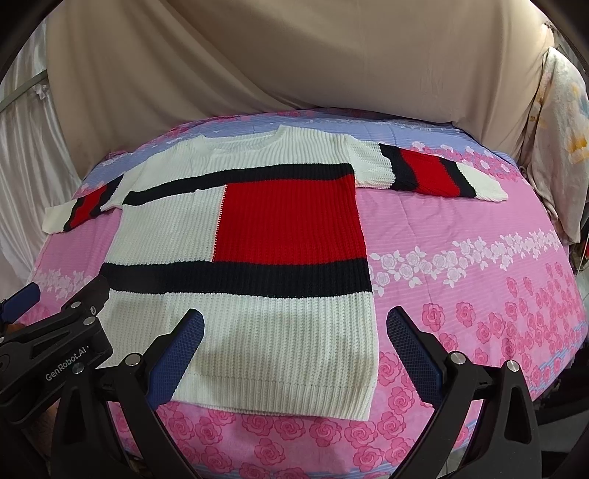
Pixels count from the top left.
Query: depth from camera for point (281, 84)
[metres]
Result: 0.521
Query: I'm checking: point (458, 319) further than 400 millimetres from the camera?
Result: nope
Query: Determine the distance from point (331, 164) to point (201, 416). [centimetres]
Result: 44.9
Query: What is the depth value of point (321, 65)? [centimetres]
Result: 44.4
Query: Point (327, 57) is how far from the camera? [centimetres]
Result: 41.6
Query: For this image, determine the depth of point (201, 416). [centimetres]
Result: 18.1
